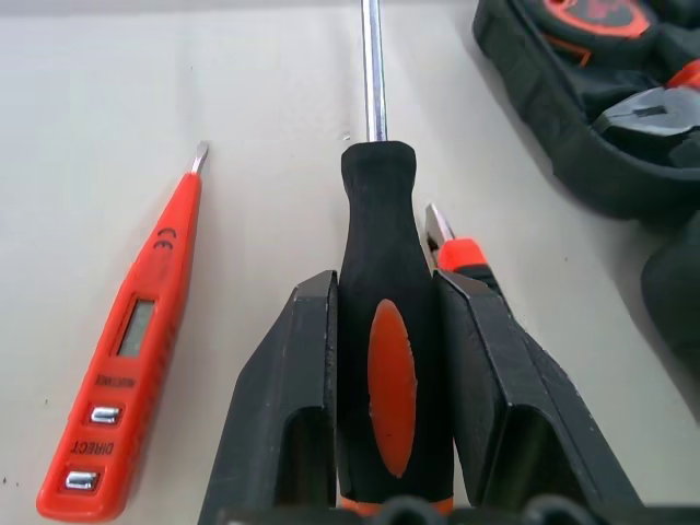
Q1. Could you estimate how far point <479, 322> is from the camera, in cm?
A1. 7.0 cm from the camera.

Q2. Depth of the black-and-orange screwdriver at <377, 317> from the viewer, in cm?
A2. Its depth is about 8.1 cm.

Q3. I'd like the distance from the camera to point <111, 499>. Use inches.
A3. Roughly 3.6 in from the viewpoint.

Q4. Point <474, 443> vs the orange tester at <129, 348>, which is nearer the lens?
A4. Closer: point <474, 443>

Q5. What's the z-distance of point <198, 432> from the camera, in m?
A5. Roughly 0.108 m from the viewpoint.

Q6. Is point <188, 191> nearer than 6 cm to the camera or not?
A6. no

